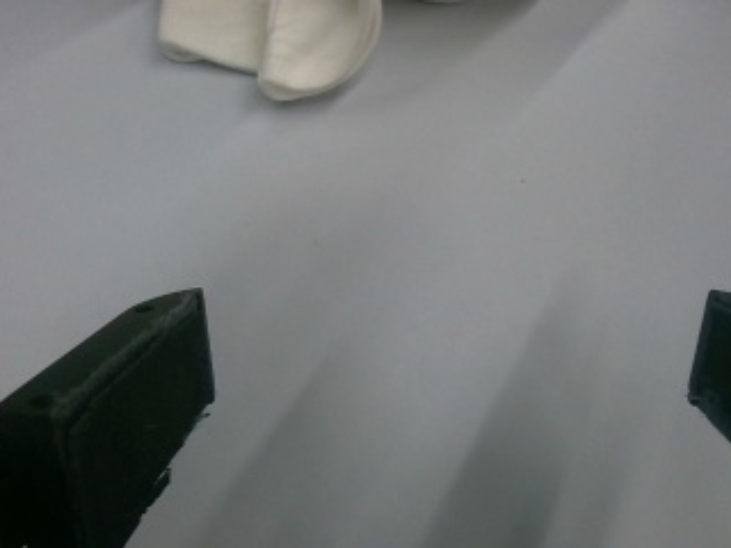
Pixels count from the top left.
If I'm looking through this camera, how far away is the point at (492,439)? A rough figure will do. Depth: 0.12 metres.
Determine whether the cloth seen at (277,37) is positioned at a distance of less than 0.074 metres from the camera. no
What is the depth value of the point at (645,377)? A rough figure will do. Around 0.13 metres.
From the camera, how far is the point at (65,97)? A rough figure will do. 0.18 metres from the camera.
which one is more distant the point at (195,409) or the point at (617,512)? I think the point at (617,512).
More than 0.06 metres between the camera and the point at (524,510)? yes
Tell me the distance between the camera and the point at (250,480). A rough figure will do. 0.12 metres.
